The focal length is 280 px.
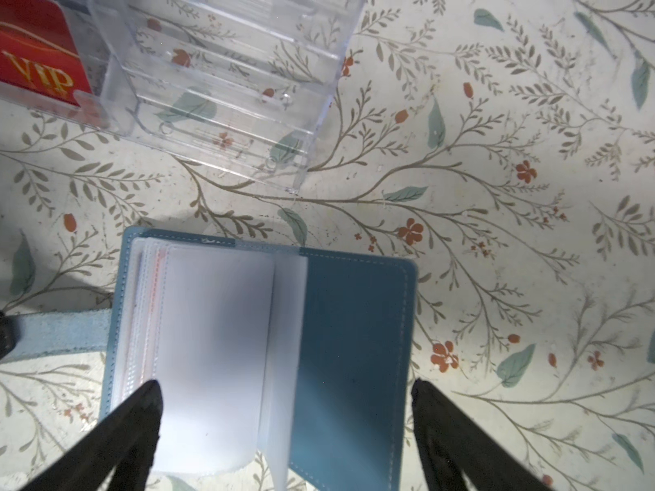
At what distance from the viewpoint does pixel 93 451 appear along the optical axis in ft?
0.187

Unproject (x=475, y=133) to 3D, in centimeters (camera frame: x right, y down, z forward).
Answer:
(9.5, -6.9, 19.5)

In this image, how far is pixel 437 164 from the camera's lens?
0.187 metres

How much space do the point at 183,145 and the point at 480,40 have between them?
203mm

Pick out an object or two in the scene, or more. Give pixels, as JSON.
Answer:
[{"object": "clear acrylic box", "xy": [229, 84]}]

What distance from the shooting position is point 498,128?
19.9cm

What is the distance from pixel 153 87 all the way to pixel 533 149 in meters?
0.244

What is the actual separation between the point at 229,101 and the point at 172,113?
0.033m

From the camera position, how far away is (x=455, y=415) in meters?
0.083

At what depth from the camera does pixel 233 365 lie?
0.410 ft

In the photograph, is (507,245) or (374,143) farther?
(507,245)

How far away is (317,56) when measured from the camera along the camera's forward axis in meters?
0.168

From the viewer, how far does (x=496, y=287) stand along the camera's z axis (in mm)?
197

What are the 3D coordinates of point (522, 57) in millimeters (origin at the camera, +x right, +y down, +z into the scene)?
(130, -120, 205)

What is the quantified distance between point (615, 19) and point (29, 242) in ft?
1.320

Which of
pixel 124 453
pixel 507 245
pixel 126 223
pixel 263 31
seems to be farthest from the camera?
pixel 507 245

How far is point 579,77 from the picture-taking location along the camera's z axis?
216mm

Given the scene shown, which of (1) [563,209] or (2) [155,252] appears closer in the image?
(2) [155,252]
